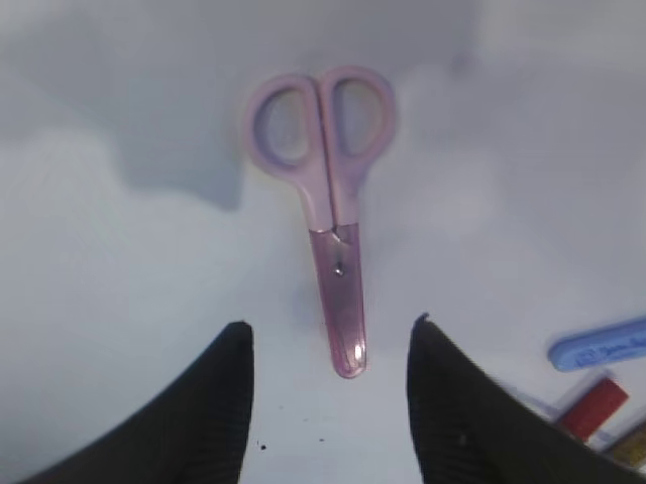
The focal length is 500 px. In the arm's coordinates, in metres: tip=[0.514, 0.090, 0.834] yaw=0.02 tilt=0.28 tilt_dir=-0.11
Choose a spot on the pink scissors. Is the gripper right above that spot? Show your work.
Pink scissors: at (328, 202)
Going straight down, the gripper lands at: (280, 241)
Offset right in the picture ≈ 0.018 m
Offset up in the picture ≈ 0.014 m
Picture right, in the arm's axes = (cos(yaw), sin(yaw)) = (cos(0.02), sin(0.02)) = (1.000, 0.020)
Picture up, in the arm's axes = (-sin(yaw), cos(yaw)) = (-0.020, 1.000)
Move = offset right × picture right + offset up × picture up = 0.018 × (1.000, 0.020) + 0.014 × (-0.020, 1.000) = (0.018, 0.014) m
Target = tip + move = (0.514, 0.090) + (0.018, 0.014) = (0.532, 0.104) m
Length of the move = √(0.018² + 0.014²) = 0.023 m
Lined up (within 0.02 m)? 0.023 ≥ 0.02, so no
